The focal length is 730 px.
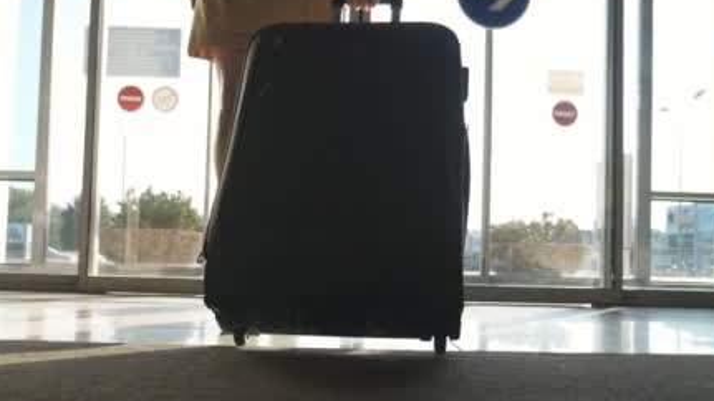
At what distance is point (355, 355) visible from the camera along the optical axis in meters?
1.23

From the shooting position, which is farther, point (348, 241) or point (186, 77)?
point (186, 77)

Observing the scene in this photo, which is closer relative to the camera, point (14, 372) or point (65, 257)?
point (14, 372)

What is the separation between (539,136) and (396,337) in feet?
10.4

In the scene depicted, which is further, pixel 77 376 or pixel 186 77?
pixel 186 77

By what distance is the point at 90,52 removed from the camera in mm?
3283

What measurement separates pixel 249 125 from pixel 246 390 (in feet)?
1.65

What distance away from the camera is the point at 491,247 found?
13.5 ft

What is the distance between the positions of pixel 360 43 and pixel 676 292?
233 cm

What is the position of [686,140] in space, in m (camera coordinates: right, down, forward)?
(1.74, -0.32, 3.84)

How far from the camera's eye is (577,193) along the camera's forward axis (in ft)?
12.9

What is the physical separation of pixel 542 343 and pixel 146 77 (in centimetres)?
292

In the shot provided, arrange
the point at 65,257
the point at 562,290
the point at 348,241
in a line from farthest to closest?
the point at 65,257 > the point at 562,290 > the point at 348,241

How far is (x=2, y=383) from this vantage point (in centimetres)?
87

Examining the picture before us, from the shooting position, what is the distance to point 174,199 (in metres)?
4.01

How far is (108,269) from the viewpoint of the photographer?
11.6 feet

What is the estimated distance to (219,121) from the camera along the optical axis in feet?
5.31

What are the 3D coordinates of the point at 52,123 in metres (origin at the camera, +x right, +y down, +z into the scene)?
(-1.59, -0.40, 3.85)

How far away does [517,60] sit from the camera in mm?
4123

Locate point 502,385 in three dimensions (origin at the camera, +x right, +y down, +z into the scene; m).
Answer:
(0.19, 0.24, 0.93)

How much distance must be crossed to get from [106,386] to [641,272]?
10.2 ft

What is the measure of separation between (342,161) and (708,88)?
3.24 metres

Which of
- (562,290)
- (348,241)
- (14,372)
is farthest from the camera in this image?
(562,290)
